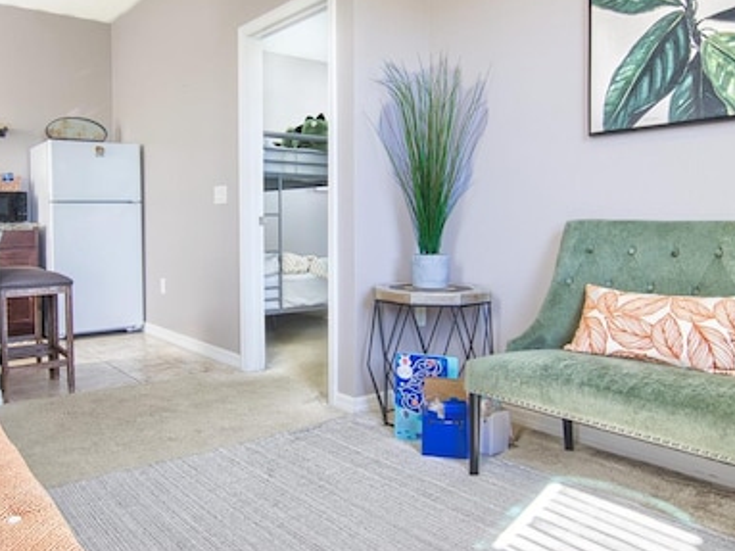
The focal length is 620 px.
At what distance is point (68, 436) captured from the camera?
265cm

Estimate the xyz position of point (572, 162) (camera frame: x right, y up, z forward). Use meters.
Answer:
(0.87, 0.49, 2.72)

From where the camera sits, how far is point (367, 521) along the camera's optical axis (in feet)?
6.50

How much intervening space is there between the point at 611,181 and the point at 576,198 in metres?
0.16

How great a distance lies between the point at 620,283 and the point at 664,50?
89 centimetres

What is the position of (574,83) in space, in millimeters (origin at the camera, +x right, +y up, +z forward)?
(874, 823, 2678)

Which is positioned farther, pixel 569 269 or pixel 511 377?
pixel 569 269

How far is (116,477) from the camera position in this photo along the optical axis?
7.38 ft

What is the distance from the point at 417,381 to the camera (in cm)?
270

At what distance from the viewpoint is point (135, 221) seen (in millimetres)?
5042

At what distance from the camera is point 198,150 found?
13.9 ft

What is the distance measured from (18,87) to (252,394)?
3.73 meters

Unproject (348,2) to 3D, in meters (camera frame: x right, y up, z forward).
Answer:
(-0.10, 1.34, 2.94)

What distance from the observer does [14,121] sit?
5.01 meters

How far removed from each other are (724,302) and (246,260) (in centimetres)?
246

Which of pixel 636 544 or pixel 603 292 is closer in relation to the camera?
pixel 636 544

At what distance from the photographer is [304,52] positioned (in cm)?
567

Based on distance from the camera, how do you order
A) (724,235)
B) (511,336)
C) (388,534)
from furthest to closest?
(511,336), (724,235), (388,534)

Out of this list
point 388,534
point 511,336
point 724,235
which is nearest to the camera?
point 388,534

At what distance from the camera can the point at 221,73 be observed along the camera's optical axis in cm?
390

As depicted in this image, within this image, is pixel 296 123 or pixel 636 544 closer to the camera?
pixel 636 544

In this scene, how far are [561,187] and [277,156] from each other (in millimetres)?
2266

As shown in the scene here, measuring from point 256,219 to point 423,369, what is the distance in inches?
61.0
